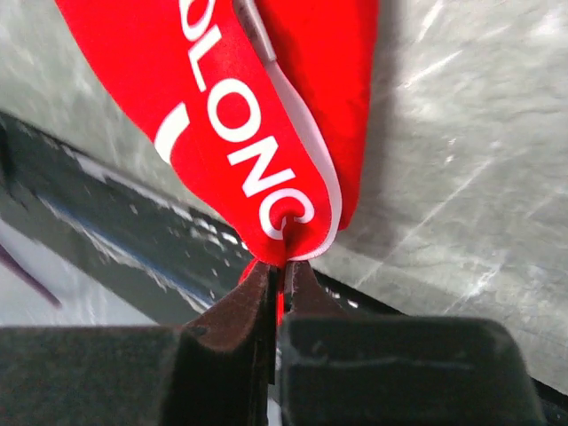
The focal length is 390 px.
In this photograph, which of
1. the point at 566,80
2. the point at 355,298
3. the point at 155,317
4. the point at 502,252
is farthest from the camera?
the point at 155,317

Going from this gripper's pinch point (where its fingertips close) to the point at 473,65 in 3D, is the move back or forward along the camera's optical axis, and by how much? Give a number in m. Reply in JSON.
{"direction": "back", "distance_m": 0.018}

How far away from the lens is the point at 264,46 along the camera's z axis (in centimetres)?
13.8

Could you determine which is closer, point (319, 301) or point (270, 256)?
point (319, 301)

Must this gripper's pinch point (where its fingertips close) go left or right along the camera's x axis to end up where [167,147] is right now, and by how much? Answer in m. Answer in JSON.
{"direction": "left", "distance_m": 0.051}

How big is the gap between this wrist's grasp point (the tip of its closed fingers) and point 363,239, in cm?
5.0

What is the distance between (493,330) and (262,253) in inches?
4.20

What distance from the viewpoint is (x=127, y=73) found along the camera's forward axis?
0.172 meters

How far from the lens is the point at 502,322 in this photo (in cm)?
16.0

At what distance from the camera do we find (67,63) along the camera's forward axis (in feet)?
0.853

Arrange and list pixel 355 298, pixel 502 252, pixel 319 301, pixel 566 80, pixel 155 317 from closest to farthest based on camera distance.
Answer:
pixel 319 301
pixel 566 80
pixel 502 252
pixel 355 298
pixel 155 317

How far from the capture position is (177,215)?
0.255 m

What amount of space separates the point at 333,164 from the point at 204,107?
0.054 metres

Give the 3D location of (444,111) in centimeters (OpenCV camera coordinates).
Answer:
(6.1, -3.8, 14.2)

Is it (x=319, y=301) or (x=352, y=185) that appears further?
(x=352, y=185)

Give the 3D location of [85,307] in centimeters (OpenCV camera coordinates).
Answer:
(-19.6, 9.4, 39.0)

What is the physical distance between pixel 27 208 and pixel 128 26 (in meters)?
0.285

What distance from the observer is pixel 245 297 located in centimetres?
9.6

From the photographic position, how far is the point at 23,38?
0.908ft

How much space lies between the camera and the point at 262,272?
117 millimetres

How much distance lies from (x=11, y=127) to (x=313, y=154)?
31.8cm

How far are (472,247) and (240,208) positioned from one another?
96 millimetres

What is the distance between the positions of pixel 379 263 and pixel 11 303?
54.3 centimetres

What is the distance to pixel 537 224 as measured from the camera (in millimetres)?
139

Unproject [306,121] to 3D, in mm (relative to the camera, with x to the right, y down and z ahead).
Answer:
(8, -34, 141)

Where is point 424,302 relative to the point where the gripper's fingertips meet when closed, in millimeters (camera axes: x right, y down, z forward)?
(64, 24, 28)

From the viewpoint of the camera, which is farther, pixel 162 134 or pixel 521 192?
pixel 162 134
